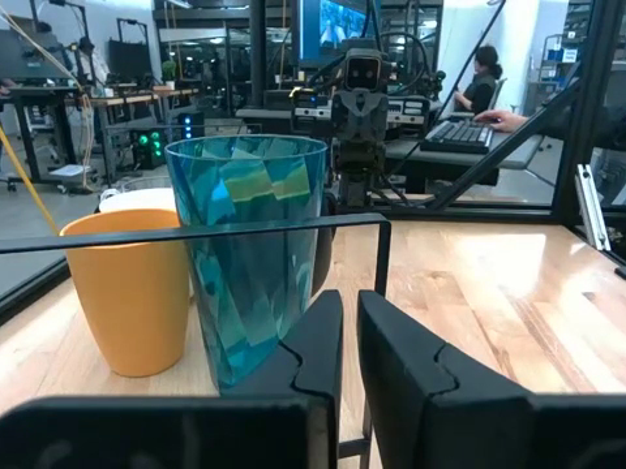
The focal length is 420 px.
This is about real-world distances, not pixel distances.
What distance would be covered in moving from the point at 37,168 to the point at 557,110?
17.046 ft

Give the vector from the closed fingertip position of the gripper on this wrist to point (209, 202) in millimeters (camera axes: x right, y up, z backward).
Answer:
(-60, 36, -97)

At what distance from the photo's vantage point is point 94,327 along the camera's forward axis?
270 mm

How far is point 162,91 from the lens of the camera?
4846mm

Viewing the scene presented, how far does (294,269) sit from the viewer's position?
235 millimetres

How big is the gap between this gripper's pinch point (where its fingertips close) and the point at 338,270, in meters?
0.46

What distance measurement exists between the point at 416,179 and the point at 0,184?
511.7 centimetres

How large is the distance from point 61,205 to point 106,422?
449.2cm

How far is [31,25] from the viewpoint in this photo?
4.25m

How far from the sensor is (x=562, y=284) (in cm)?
52.6

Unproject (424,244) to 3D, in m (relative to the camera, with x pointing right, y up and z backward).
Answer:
(0.171, -0.015, -0.651)

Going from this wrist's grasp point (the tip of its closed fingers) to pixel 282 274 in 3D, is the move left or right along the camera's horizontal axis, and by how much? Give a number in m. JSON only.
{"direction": "left", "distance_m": 0.026}

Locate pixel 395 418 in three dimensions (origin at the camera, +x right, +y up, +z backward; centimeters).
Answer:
(1.4, -3.2, -7.3)

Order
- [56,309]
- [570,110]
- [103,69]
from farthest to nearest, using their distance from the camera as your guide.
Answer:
1. [103,69]
2. [570,110]
3. [56,309]

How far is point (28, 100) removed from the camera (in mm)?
4244

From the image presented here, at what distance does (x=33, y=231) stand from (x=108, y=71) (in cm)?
217.4

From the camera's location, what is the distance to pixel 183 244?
27.2 cm

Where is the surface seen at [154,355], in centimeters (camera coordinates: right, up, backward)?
(-10.7, -8.2, -28.3)

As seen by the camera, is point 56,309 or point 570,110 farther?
point 570,110

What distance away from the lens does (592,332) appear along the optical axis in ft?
1.40

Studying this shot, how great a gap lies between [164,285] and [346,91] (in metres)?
0.39

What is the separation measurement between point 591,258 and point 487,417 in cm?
67.4

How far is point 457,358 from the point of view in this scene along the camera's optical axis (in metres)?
0.07

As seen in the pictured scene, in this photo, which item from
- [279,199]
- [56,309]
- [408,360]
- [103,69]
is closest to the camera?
[408,360]

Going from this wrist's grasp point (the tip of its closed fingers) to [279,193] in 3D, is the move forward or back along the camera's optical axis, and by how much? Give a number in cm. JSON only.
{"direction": "forward", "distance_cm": 10.0}

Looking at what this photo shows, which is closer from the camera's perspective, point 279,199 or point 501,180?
point 279,199
